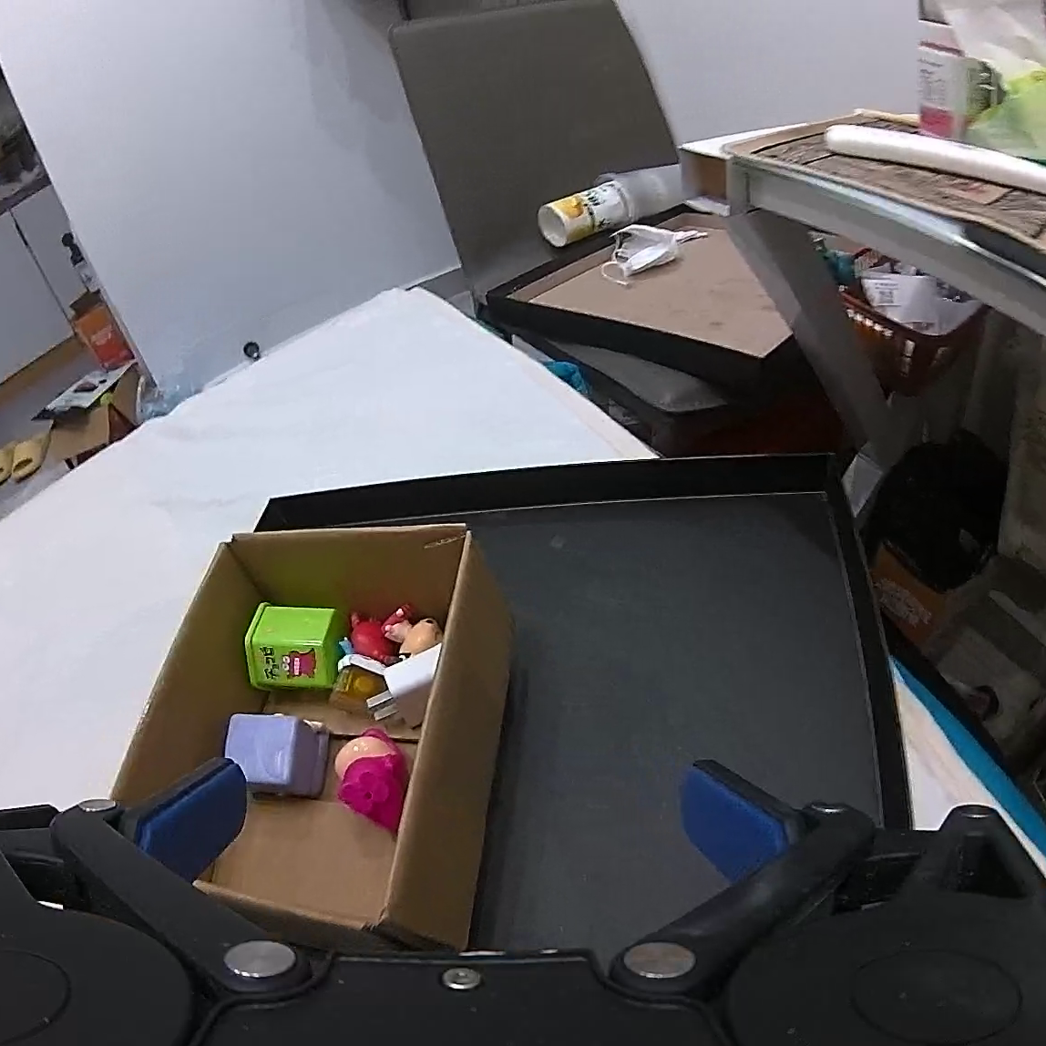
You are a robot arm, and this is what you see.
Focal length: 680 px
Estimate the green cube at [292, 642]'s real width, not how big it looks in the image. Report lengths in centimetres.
5.8 cm.

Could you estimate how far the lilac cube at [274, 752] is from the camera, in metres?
0.342 m.

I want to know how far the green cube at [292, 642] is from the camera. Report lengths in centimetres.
37.7 cm.

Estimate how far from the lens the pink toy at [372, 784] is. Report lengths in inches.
12.2 in.

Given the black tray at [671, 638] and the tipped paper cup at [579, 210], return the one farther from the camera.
The tipped paper cup.

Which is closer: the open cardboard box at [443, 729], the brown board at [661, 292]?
The open cardboard box.

